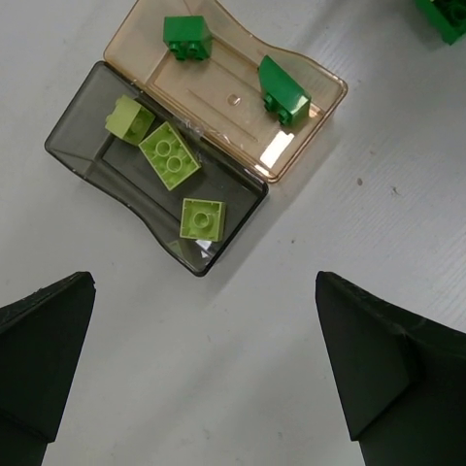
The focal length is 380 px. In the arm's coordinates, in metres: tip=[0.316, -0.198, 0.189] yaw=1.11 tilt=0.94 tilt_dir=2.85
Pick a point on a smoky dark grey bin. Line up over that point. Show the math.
Smoky dark grey bin: at (87, 155)
Where the gripper would land: (257, 262)
Gap right in the image ≈ -0.144 m
Gap up in the image ≈ 0.095 m
Image right, in the arm's axes = (cos(yaw), sin(yaw)) = (cos(1.11), sin(1.11)) = (0.445, 0.896)
Image up, in the arm's axes = (-sin(yaw), cos(yaw)) = (-0.896, 0.445)
Move = gap right × image right + gap up × image up = -0.144 × (0.445, 0.896) + 0.095 × (-0.896, 0.445) = (-0.149, -0.087) m
Target = tip + move = (0.316, -0.198) + (-0.149, -0.087) = (0.167, -0.285) m
Length of the move = √((-0.149)² + (-0.087)²) = 0.173 m
Lined up already (within 0.02 m)? 0.173 ≥ 0.02, so no
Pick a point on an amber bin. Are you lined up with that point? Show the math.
Amber bin: at (233, 97)
Where the gripper would land: (257, 262)
Gap right in the image ≈ -0.017 m
Gap up in the image ≈ 0.139 m
Image right, in the arm's axes = (cos(yaw), sin(yaw)) = (cos(1.11), sin(1.11)) = (0.445, 0.896)
Image up, in the arm's axes = (-sin(yaw), cos(yaw)) = (-0.896, 0.445)
Move = gap right × image right + gap up × image up = -0.017 × (0.445, 0.896) + 0.139 × (-0.896, 0.445) = (-0.132, 0.047) m
Target = tip + move = (0.316, -0.198) + (-0.132, 0.047) = (0.184, -0.151) m
Length of the move = √((-0.132)² + 0.047²) = 0.140 m
Lined up (within 0.02 m)? 0.140 ≥ 0.02, so no
